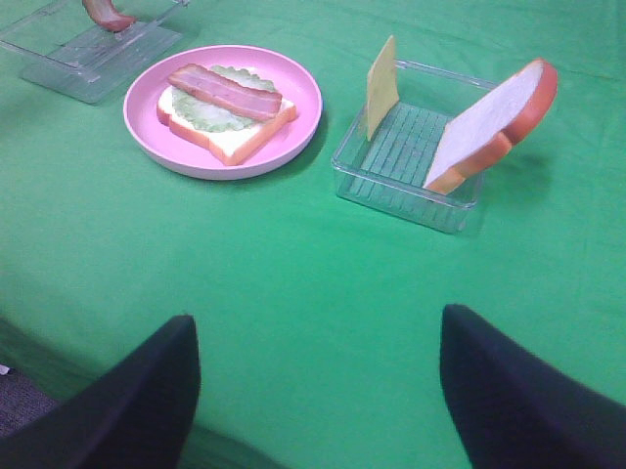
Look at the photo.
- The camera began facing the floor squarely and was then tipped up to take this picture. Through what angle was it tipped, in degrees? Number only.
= 38
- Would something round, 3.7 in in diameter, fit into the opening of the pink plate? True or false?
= True.
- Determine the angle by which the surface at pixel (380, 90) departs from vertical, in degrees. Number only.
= 13
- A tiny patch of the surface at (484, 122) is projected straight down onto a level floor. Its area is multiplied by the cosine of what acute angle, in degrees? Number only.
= 62
